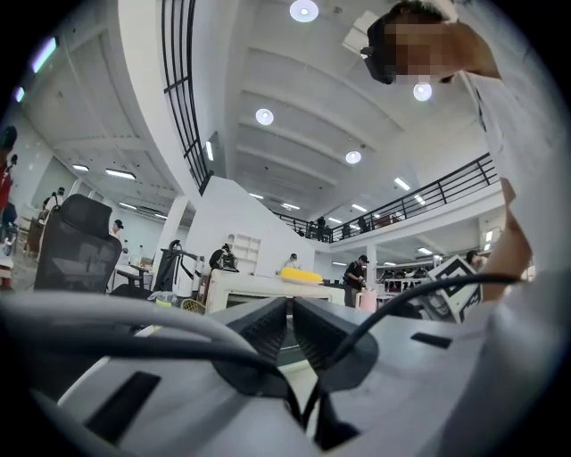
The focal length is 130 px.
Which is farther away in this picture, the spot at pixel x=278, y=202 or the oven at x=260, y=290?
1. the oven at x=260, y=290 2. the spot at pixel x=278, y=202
2.
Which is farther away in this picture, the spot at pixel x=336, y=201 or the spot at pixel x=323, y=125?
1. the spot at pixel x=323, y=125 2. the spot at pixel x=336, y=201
2.
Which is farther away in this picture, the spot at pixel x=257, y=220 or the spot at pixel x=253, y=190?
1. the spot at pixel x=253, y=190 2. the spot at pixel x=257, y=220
1.
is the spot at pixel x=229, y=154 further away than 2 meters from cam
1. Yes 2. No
1.
